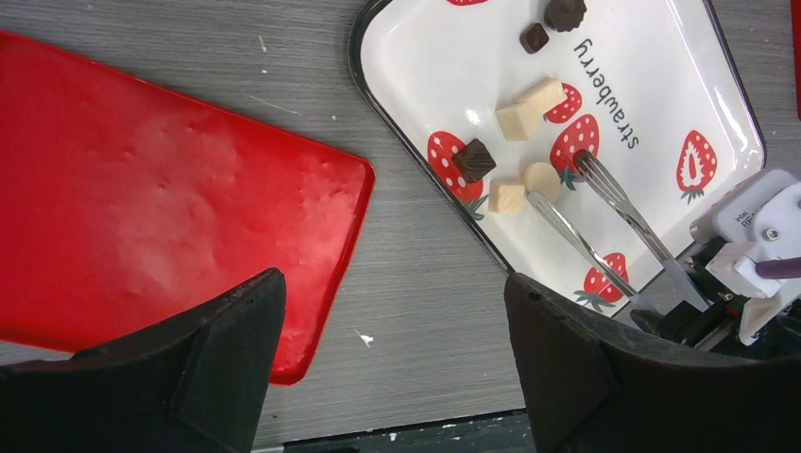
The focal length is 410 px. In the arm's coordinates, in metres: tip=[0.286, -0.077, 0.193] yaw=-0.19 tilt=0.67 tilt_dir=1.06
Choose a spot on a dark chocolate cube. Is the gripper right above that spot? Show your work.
Dark chocolate cube: at (474, 159)
Spot straight below the gripper: (340, 199)
Gap right in the picture ≈ 0.103 m
Gap up in the picture ≈ 0.031 m
Picture right, in the arm's axes = (cos(yaw), sin(yaw)) = (cos(-0.19), sin(-0.19)) = (0.982, -0.189)
Picture up, in the arm's axes = (-sin(yaw), cos(yaw)) = (0.189, 0.982)
Move = gap right × picture right + gap up × picture up = 0.103 × (0.982, -0.189) + 0.031 × (0.189, 0.982) = (0.107, 0.011) m
Target = tip + move = (0.286, -0.077) + (0.107, 0.011) = (0.393, -0.066) m
Length of the move = √(0.107² + 0.011²) = 0.108 m
Lined up (within 0.02 m)? 0.108 ≥ 0.02, so no
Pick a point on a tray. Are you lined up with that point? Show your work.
Tray: at (425, 75)
Spot straight below the gripper: (340, 199)
Gap right in the picture ≈ 0.066 m
Gap up in the picture ≈ 0.091 m
Picture right, in the arm's axes = (cos(yaw), sin(yaw)) = (cos(-0.19), sin(-0.19)) = (0.982, -0.189)
Picture up, in the arm's axes = (-sin(yaw), cos(yaw)) = (0.189, 0.982)
Move = gap right × picture right + gap up × picture up = 0.066 × (0.982, -0.189) + 0.091 × (0.189, 0.982) = (0.082, 0.077) m
Target = tip + move = (0.286, -0.077) + (0.082, 0.077) = (0.368, 0.000) m
Length of the move = √(0.082² + 0.077²) = 0.112 m
Lined up (within 0.02 m)? 0.112 ≥ 0.02, so no
